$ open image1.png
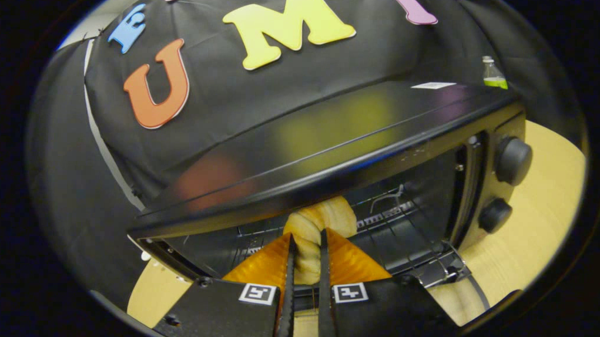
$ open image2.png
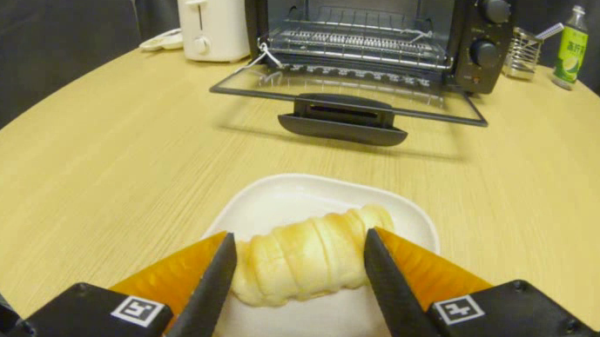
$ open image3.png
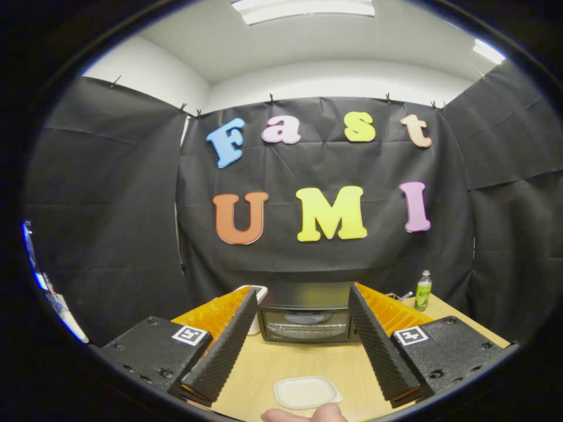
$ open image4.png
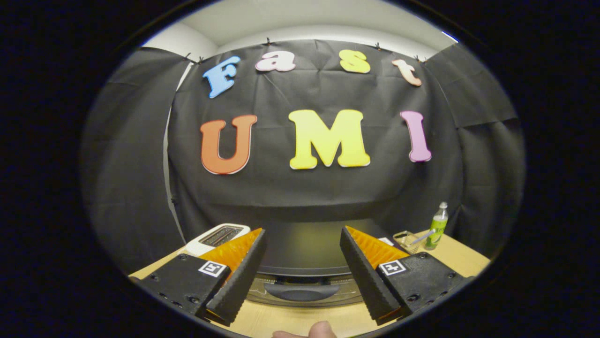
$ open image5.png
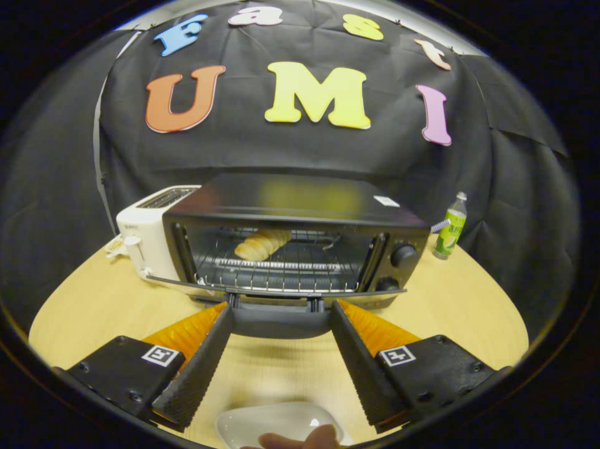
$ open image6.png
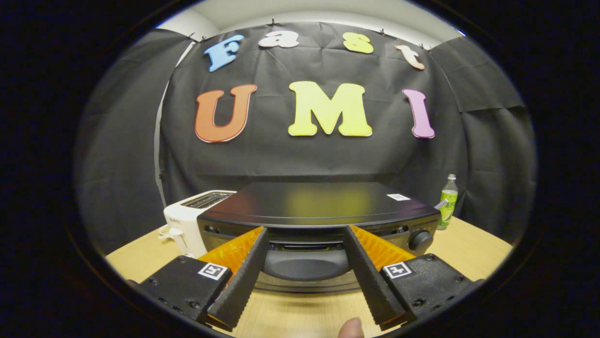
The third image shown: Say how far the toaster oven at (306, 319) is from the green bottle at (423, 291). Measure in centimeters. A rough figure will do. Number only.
45

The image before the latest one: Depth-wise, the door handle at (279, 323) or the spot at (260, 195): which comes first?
door handle at (279, 323)

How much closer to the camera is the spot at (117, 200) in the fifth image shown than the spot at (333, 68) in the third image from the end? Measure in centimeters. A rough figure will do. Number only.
10

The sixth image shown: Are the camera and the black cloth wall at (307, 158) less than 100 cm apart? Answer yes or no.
Yes.

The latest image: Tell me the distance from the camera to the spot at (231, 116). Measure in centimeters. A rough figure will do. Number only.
65

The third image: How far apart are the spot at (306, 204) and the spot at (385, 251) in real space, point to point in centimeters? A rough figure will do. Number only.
47

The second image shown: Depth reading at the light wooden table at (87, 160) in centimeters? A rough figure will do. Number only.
22

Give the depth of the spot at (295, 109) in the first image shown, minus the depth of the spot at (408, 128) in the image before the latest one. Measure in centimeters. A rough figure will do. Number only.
-10

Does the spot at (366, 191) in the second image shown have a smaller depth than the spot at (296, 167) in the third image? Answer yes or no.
Yes.

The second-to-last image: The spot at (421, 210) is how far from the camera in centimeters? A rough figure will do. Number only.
69

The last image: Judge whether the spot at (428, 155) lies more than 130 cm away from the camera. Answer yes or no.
No.

